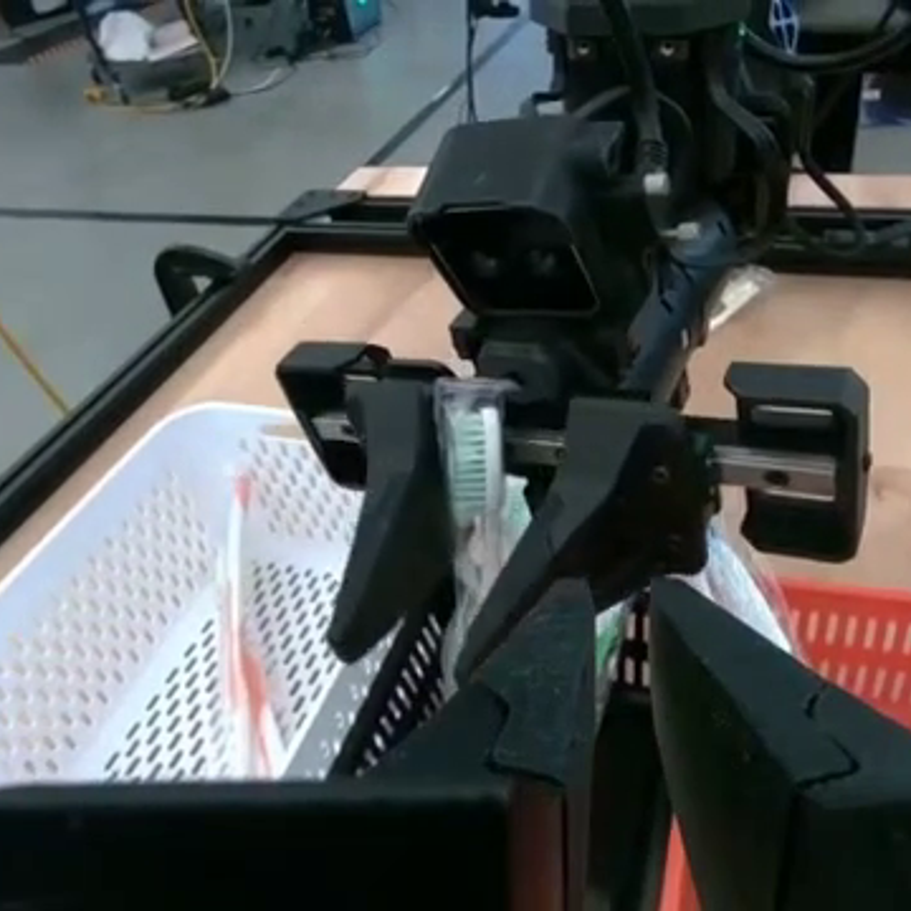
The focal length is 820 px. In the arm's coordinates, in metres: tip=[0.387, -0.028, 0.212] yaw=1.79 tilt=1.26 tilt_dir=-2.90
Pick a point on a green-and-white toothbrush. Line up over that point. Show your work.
Green-and-white toothbrush: at (474, 469)
Where the gripper would land: below the picture
Offset right in the picture ≈ -0.033 m
Offset up in the picture ≈ 0.114 m
Picture right, in the arm's axes = (cos(yaw), sin(yaw)) = (cos(1.79), sin(1.79)) = (-0.217, 0.976)
Picture up, in the arm's axes = (-sin(yaw), cos(yaw)) = (-0.976, -0.217)
Move = offset right × picture right + offset up × picture up = -0.033 × (-0.217, 0.976) + 0.114 × (-0.976, -0.217) = (-0.104, -0.057) m
Goal = tip + move = (0.387, -0.028) + (-0.104, -0.057) = (0.283, -0.085) m
Length of the move = √((-0.104)² + (-0.057)²) = 0.119 m
Lined up to begin with (within 0.02 m)? 0.119 ≥ 0.02, so no
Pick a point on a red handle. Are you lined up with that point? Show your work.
Red handle: at (251, 679)
Where the gripper would land: below the picture
Offset right in the picture ≈ -0.143 m
Offset up in the picture ≈ 0.140 m
Picture right, in the arm's axes = (cos(yaw), sin(yaw)) = (cos(1.79), sin(1.79)) = (-0.217, 0.976)
Picture up, in the arm's axes = (-sin(yaw), cos(yaw)) = (-0.976, -0.217)
Move = offset right × picture right + offset up × picture up = -0.143 × (-0.217, 0.976) + 0.140 × (-0.976, -0.217) = (-0.106, -0.170) m
Goal = tip + move = (0.387, -0.028) + (-0.106, -0.170) = (0.281, -0.198) m
Length of the move = √((-0.106)² + (-0.170)²) = 0.200 m
Lined up (within 0.02 m)? 0.200 ≥ 0.02, so no
